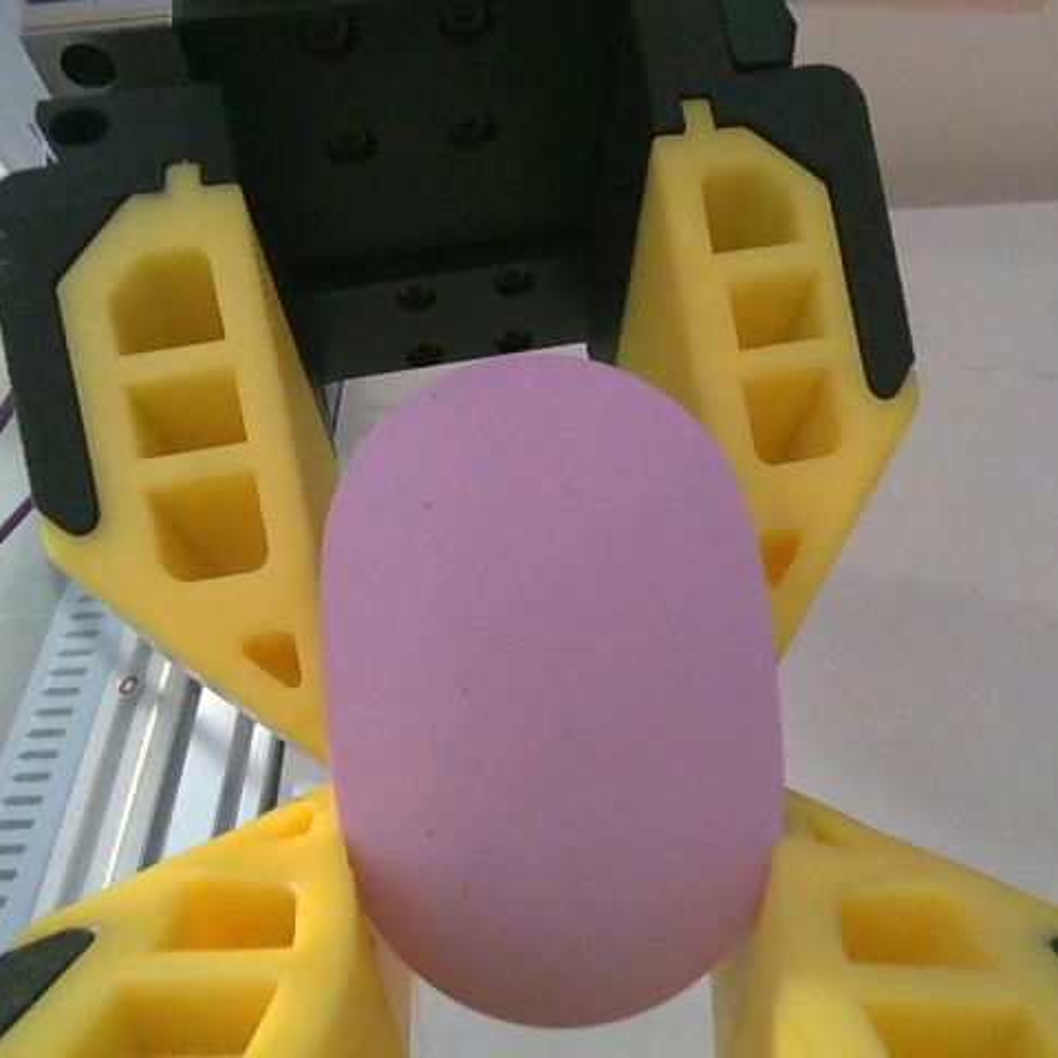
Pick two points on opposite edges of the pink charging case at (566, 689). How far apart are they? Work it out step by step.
Real size ≈ 3.9 cm
Endpoints: (327, 710), (775, 671)
Apparent size = √((775 − 327)² + (710 − 671)²) = 450 px
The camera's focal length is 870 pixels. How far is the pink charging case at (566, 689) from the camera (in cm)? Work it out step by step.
Depth = focal length × real size ÷ apparent size = 870 × 3.9 ÷ 450 = 7.5 cm
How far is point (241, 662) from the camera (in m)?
0.084
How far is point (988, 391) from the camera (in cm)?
52.5
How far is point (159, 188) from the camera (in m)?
0.089
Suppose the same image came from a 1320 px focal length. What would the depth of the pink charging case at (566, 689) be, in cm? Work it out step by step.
Depth = focal length × real size ÷ apparent size = 1320 × 3.9 ÷ 450 = 11.4 cm
